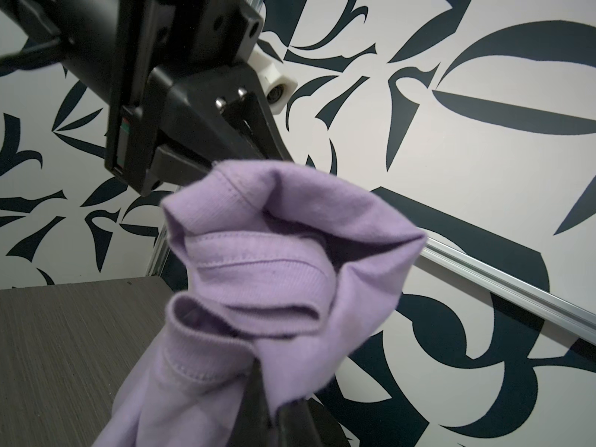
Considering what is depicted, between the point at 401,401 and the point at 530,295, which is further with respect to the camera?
the point at 401,401

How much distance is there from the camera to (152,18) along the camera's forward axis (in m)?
0.086

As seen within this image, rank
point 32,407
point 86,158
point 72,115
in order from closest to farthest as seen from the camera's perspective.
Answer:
point 32,407 → point 72,115 → point 86,158

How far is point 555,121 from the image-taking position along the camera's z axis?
36.0 centimetres

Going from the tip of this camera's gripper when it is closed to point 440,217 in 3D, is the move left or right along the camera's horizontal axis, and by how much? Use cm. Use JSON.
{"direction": "right", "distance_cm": 23.1}

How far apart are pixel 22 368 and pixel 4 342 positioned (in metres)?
0.058

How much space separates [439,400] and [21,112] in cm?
80.8

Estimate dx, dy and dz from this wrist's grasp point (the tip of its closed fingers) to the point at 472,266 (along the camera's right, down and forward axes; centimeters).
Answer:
(24.6, 0.5, 27.3)

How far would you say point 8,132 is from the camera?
381 mm

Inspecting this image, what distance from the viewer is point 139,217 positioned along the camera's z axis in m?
0.631

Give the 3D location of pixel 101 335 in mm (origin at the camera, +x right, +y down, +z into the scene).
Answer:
(-367, 196, 436)

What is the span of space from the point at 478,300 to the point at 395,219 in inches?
15.53

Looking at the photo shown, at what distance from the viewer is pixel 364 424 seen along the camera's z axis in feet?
1.467

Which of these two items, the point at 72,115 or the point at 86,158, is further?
the point at 86,158

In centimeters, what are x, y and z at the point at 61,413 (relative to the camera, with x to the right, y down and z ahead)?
(-31.8, 23.9, 30.7)

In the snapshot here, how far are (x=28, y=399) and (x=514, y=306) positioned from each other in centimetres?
66.6

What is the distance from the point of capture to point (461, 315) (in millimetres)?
399

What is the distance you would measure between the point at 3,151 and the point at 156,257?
385 mm

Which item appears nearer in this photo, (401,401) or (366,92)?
(401,401)

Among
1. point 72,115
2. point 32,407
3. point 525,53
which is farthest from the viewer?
point 72,115

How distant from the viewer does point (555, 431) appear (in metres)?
0.346

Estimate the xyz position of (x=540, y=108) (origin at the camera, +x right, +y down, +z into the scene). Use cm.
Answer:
(32.2, -14.4, 36.8)

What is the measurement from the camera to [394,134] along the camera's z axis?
45.4cm

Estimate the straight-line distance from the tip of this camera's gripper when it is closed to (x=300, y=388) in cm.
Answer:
2.4

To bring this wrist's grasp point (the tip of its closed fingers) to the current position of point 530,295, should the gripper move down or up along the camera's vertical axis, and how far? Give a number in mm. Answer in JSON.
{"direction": "down", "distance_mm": 34}

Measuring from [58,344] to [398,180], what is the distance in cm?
62.7

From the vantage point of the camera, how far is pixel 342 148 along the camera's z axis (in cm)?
49.7
